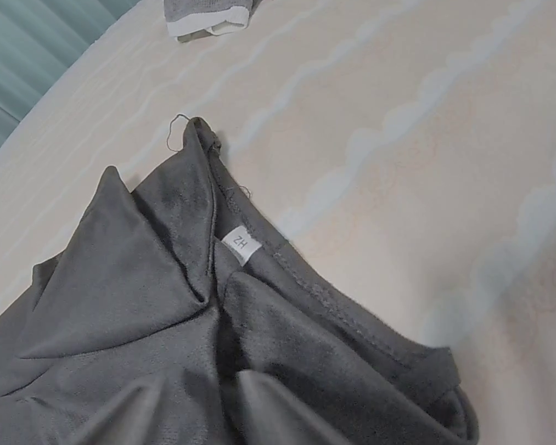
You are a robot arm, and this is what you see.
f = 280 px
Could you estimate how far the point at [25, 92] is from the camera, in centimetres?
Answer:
~103.4 centimetres
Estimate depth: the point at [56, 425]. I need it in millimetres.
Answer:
~98 millimetres
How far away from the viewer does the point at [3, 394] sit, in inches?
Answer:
~5.3 inches
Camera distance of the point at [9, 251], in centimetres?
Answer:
~26.5 centimetres
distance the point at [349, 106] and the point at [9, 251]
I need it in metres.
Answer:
~0.417 metres
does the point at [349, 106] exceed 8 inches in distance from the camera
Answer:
nope
